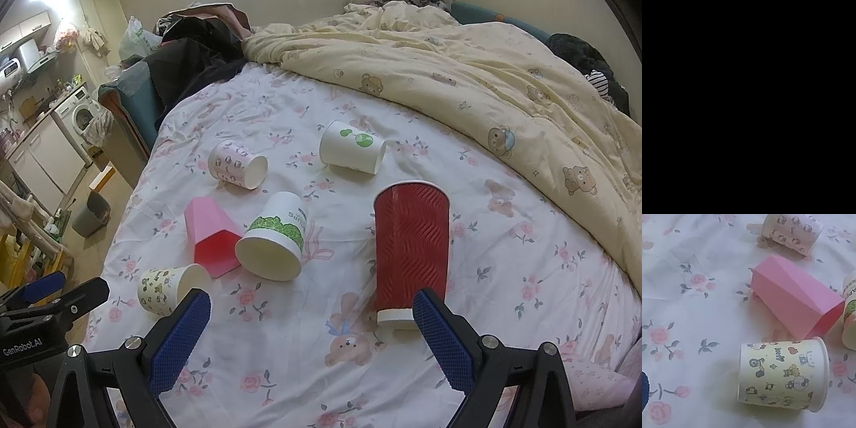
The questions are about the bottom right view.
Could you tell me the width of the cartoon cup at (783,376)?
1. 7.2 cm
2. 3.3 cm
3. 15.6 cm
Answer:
1
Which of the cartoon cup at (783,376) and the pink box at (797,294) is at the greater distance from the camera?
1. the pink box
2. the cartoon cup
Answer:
1
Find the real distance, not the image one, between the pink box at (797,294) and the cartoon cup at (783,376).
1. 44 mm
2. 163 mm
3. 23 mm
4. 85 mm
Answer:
4
